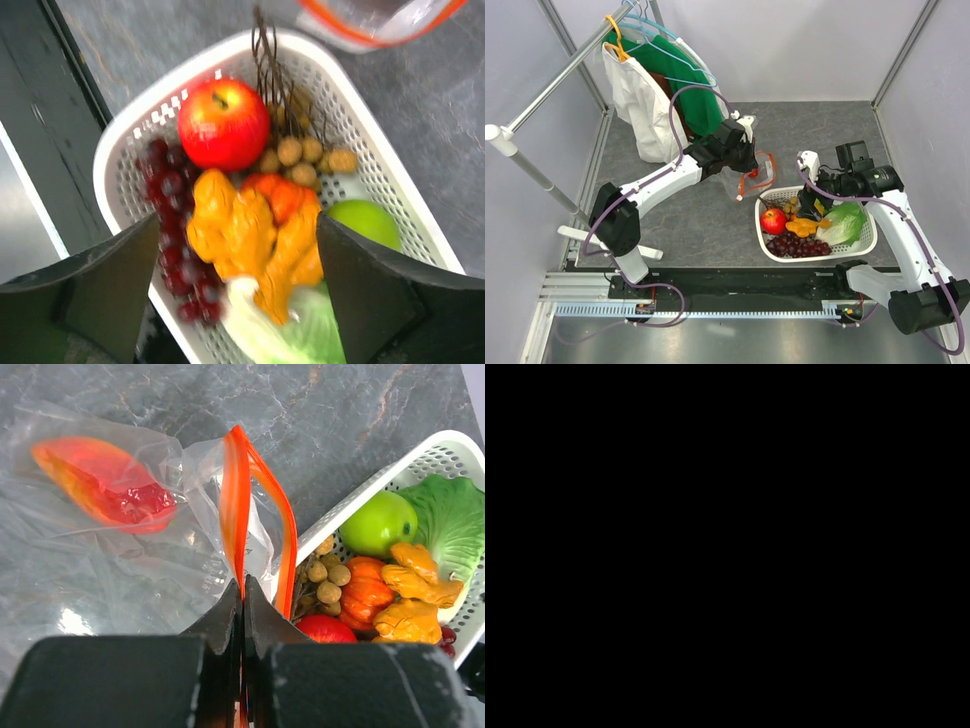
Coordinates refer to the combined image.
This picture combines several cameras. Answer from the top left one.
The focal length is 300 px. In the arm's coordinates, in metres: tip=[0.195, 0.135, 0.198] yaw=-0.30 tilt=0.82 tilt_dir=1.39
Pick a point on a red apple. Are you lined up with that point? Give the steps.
Red apple: pixel (223, 124)
Where the gripper would land if it went straight down: (252, 202)
Gap right in the image ≈ -0.020 m
Gap up in the image ≈ 0.062 m
Image right, in the arm's axes = (cos(yaw), sin(yaw)) = (cos(-0.30), sin(-0.30)) = (0.955, -0.296)
Image up, in the arm's axes = (-sin(yaw), cos(yaw)) = (0.296, 0.955)
Move = gap right × image right + gap up × image up = -0.020 × (0.955, -0.296) + 0.062 × (0.296, 0.955) = (-0.001, 0.065) m
Target = tip + move = (0.195, 0.135) + (-0.001, 0.065) = (0.194, 0.200) m
Distance to move = √((-0.001)² + 0.065²) = 0.065 m
Lined up (within 0.02 m)? 0.065 ≥ 0.02, so no
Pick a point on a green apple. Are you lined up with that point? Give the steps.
Green apple: pixel (368, 221)
Where the gripper would land if it went straight down: (252, 202)
Gap right in the image ≈ 0.098 m
Gap up in the image ≈ -0.020 m
Image right, in the arm's axes = (cos(yaw), sin(yaw)) = (cos(-0.30), sin(-0.30)) = (0.955, -0.296)
Image up, in the arm's axes = (-sin(yaw), cos(yaw)) = (0.296, 0.955)
Move = gap right × image right + gap up × image up = 0.098 × (0.955, -0.296) + (-0.020) × (0.296, 0.955) = (0.088, -0.048) m
Target = tip + move = (0.195, 0.135) + (0.088, -0.048) = (0.283, 0.087) m
Distance to move = √(0.088² + (-0.048)²) = 0.100 m
Lined up (within 0.02 m)? 0.100 ≥ 0.02, so no
